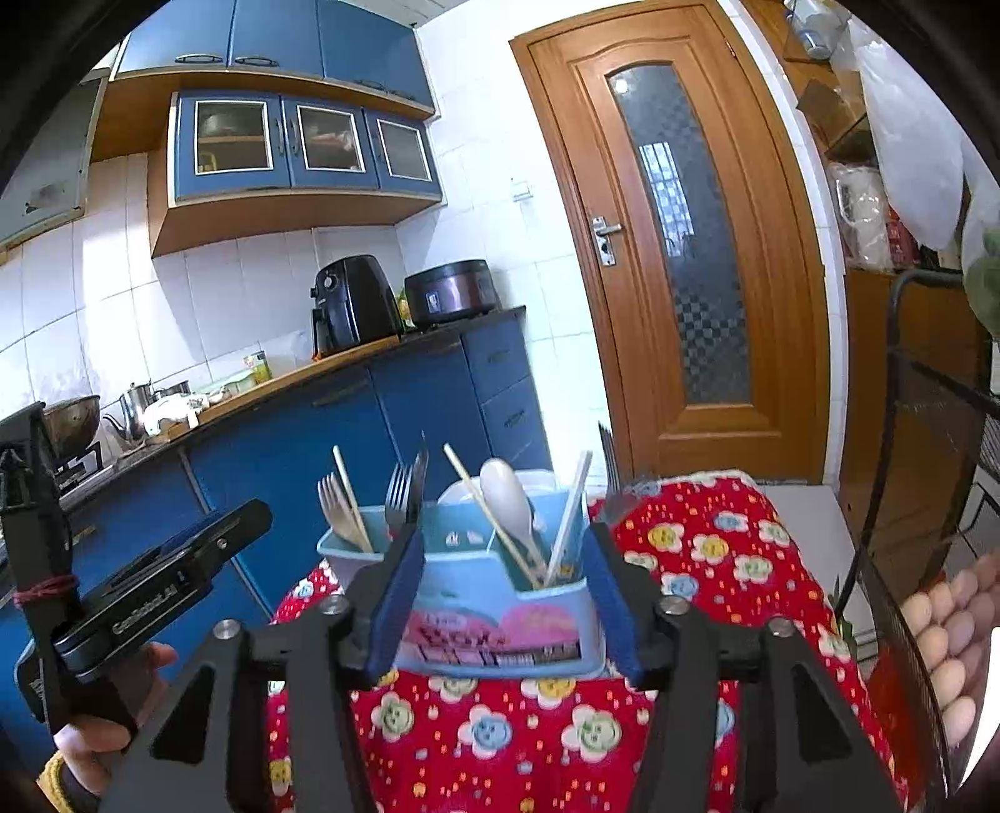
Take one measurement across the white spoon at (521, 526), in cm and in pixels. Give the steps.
True size ≈ 8.5 cm
Edges: (486, 461), (544, 568)
Size in the image = √((544 - 486)² + (568 - 461)²) = 122 px
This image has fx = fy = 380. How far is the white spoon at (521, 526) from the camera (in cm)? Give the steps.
Distance from the camera = focal length × true size / size in the image = 380 × 8.5 / 122 = 26.5 cm
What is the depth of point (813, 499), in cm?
102.8
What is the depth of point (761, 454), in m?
1.181
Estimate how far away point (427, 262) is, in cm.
152.9
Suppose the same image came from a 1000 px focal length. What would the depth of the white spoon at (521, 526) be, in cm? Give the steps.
Distance from the camera = focal length × true size / size in the image = 1000 × 8.5 / 122 = 69.7 cm
